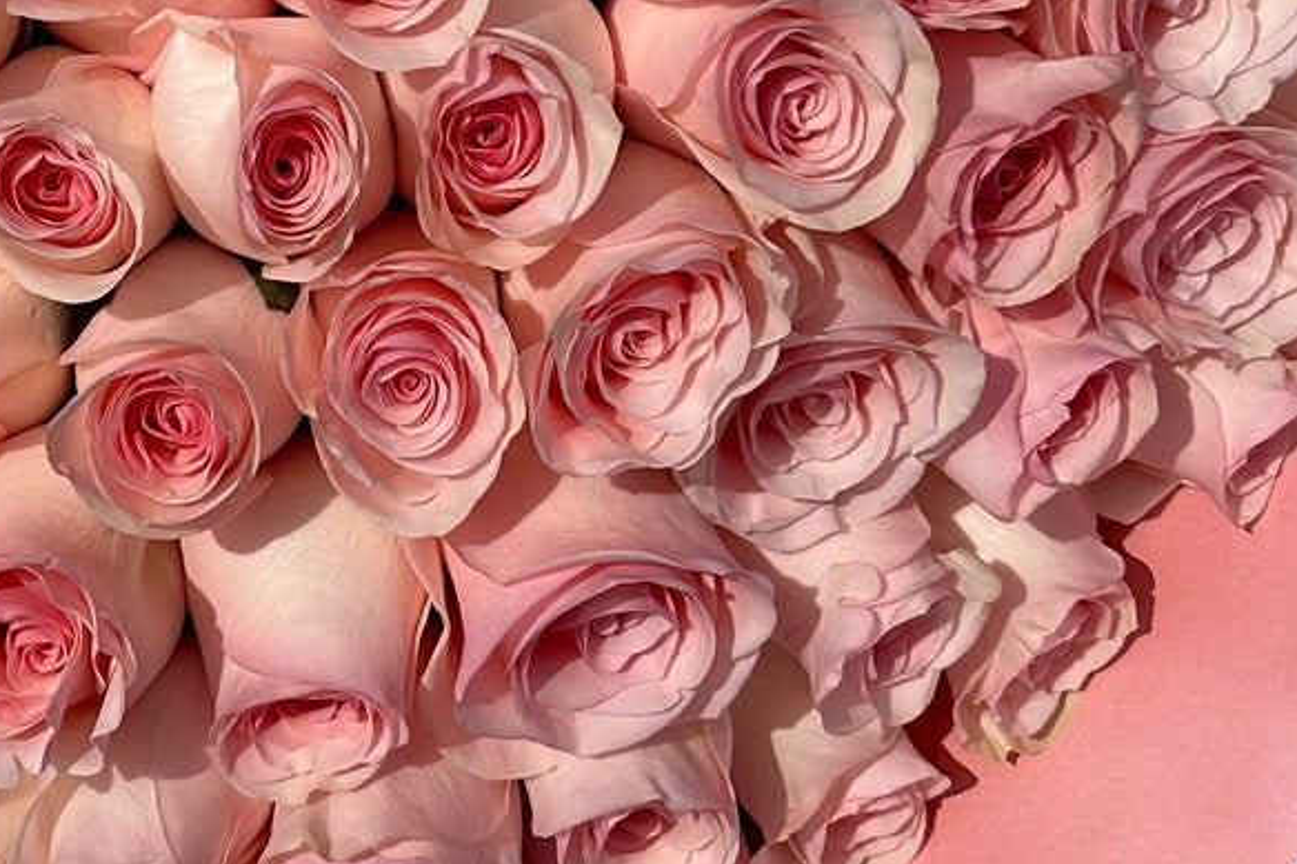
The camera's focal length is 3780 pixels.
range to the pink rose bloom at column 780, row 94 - 23.2 inches.
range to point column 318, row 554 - 24.2 inches.
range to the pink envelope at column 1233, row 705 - 27.1 inches.
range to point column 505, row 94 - 22.9 inches.
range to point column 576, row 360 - 23.2 inches.
